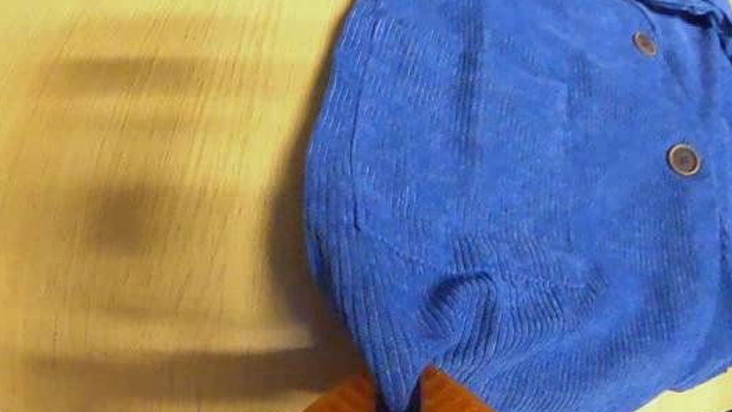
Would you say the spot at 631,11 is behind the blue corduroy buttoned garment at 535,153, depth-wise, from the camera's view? yes
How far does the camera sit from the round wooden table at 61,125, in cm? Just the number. 18.1
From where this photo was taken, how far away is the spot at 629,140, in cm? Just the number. 23.4
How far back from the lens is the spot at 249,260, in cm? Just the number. 18.1
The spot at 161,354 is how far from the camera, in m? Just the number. 0.162
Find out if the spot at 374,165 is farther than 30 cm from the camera no
